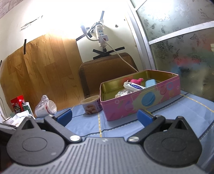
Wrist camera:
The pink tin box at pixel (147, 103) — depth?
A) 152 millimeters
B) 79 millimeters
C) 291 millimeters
C) 291 millimeters
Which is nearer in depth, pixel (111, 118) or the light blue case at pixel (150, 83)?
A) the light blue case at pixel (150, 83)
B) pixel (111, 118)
B) pixel (111, 118)
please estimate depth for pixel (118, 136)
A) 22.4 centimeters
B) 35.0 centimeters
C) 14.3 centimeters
A) 22.4 centimeters
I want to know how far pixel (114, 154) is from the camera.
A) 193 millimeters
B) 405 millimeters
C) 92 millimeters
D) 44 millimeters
D) 44 millimeters
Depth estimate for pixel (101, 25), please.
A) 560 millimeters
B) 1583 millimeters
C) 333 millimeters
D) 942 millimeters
A) 560 millimeters
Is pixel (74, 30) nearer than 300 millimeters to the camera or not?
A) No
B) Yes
A) No
